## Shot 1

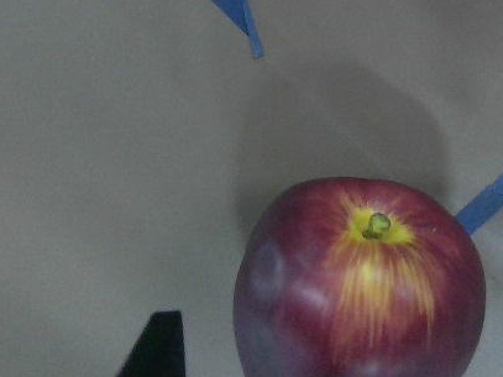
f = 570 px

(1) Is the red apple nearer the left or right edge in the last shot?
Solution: Right.
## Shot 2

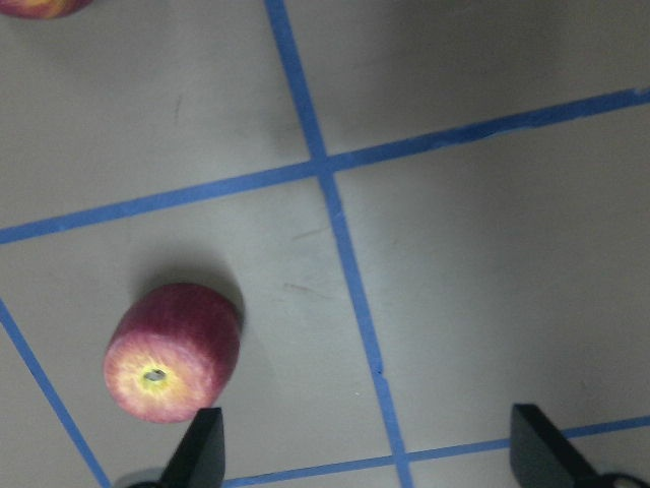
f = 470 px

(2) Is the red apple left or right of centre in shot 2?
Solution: Left.
